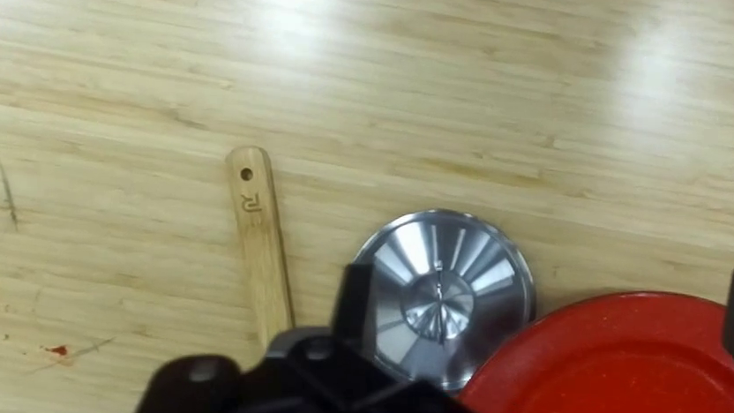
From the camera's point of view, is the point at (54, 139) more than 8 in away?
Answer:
yes
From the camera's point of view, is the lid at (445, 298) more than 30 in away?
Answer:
no
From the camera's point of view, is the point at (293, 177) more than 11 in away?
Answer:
yes
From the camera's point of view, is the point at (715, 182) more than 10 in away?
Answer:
yes
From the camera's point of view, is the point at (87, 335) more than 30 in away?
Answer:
no
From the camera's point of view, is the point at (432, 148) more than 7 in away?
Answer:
yes
